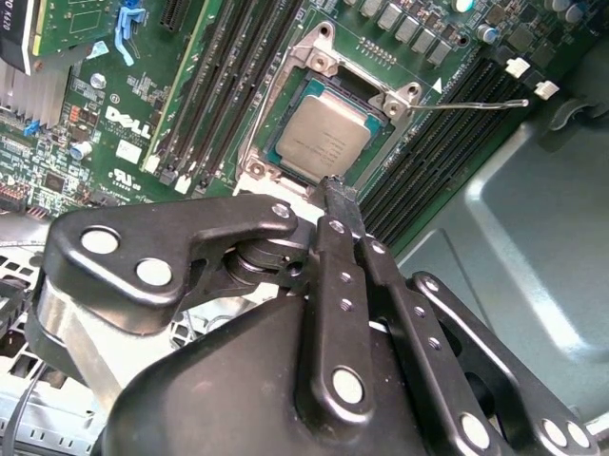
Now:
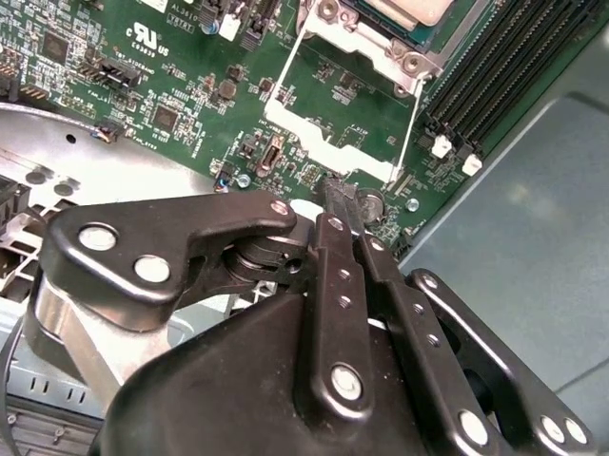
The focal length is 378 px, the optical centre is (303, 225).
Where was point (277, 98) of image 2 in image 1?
hidden
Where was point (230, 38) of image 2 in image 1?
[183, 192]
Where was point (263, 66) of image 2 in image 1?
hidden
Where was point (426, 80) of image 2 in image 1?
hidden
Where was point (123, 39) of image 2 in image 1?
[106, 179]
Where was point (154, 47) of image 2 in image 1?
[129, 184]
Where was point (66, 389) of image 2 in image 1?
[58, 438]
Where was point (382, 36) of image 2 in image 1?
[299, 186]
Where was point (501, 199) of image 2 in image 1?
hidden
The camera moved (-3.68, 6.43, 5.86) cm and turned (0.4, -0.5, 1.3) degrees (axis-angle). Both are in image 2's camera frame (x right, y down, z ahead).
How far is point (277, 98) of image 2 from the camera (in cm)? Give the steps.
In image 1: hidden, so can't triangulate
Estimated depth ≈ 19.3 cm
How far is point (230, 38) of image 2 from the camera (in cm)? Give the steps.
In image 1: (183, 192)
Lens distortion: small
Corrected for the turn = (183, 192) rotated by (-0.4, 0.5, -1.3) degrees = (186, 197)
Parallax in y = 197 − 38 = 159 px
Pixels from centre = 197 − 225 = -28 px
Depth = (focal length × move down − pixels from centre × move ahead) ÷ parallax = (378 × 6.43 − (-28) × 5.86) ÷ 159 = (2430.54 − (-164.08)) ÷ 159 = 2594.62 ÷ 159 = 16.3 cm
